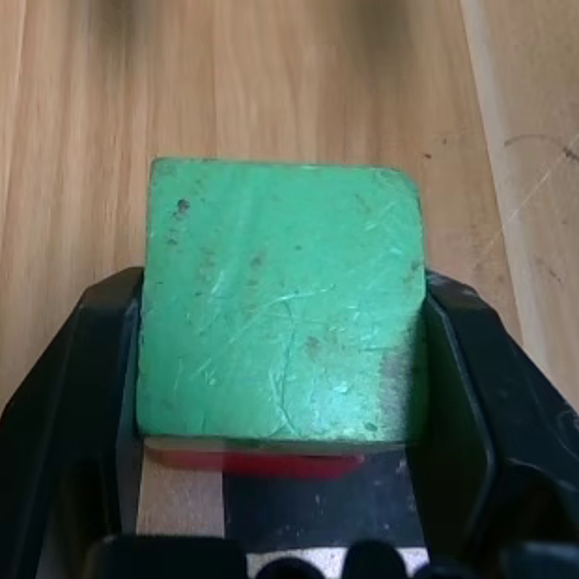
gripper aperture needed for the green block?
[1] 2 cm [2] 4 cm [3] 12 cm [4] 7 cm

2

